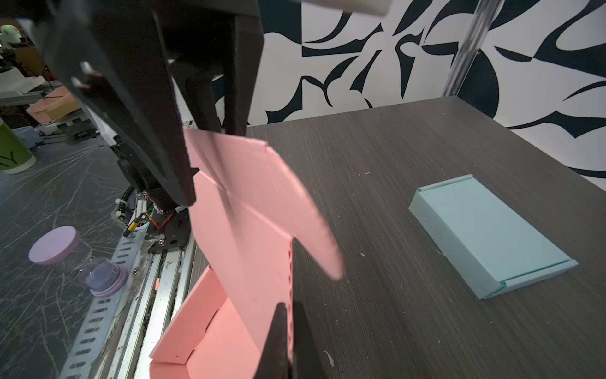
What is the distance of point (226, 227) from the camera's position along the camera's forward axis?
13.2 cm

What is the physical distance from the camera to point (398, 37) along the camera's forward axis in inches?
22.42

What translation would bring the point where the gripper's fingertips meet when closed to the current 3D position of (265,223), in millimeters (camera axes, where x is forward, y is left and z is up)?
(3, 10, 37)

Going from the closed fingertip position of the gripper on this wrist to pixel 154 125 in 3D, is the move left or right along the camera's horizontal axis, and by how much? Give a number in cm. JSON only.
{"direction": "left", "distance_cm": 5.1}

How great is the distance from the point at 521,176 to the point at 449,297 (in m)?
0.31

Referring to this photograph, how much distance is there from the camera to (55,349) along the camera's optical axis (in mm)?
259

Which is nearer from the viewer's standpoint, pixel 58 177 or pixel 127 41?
pixel 127 41

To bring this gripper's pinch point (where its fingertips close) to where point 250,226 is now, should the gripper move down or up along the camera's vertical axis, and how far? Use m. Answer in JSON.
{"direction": "up", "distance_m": 0.033}

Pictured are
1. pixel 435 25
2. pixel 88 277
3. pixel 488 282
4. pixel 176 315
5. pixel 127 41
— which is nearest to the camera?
pixel 127 41

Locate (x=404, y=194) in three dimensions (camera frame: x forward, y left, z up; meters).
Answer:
(0.391, -0.213, -0.006)

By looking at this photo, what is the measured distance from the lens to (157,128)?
0.274 ft

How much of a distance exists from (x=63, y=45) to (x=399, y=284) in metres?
0.35

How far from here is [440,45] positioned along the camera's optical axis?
1.954 feet

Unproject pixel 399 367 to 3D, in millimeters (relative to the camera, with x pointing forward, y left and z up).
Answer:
(230, -120, -179)

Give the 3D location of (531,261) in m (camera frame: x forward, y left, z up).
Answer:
(0.254, -0.291, -0.078)

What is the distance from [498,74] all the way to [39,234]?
1062mm

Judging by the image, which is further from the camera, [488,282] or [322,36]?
[322,36]

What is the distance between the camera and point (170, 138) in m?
0.09

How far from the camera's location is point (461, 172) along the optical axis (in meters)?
0.42

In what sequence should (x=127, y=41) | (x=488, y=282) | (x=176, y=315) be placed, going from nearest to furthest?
1. (x=127, y=41)
2. (x=176, y=315)
3. (x=488, y=282)

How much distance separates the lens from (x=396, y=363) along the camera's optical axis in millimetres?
232

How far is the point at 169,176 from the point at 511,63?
2.560 ft

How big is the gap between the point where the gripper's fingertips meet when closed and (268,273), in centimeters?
1.8

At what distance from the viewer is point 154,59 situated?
0.245 feet

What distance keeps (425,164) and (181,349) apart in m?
0.50

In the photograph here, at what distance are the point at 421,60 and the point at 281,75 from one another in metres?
0.41

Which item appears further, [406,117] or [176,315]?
[406,117]
